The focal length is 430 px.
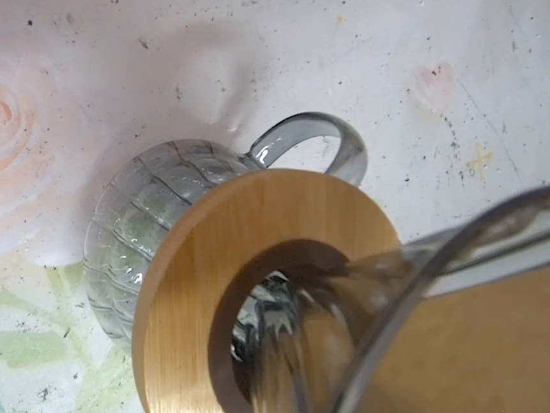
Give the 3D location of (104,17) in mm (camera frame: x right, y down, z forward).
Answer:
(-85, -90, 200)

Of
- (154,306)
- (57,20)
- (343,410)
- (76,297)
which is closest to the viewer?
(343,410)

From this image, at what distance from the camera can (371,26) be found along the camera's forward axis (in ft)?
0.978

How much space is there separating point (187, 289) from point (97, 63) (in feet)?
0.437

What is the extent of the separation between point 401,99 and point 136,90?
183 mm

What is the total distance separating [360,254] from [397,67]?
0.627ft

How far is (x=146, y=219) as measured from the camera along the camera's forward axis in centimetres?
17.7

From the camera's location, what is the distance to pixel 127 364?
0.232m

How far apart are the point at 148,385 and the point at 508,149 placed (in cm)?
34.0

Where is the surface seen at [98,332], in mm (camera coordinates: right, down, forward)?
(-94, 64, 221)

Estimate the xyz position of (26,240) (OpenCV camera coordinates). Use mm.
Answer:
(-121, 17, 192)

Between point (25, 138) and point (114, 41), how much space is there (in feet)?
0.214

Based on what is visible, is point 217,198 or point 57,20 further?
point 57,20

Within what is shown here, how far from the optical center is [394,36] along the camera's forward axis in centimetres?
31.0

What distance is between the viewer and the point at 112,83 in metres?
0.207

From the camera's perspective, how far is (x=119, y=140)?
213mm

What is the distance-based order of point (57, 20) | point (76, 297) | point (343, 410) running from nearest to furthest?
point (343, 410)
point (57, 20)
point (76, 297)

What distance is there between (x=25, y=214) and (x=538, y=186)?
1.236 feet

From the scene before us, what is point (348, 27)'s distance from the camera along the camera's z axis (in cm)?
28.8

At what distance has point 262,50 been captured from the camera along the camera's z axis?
0.255 metres

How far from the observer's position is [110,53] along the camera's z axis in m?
0.204

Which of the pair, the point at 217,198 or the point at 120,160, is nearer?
the point at 217,198

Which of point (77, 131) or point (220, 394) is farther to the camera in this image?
point (77, 131)
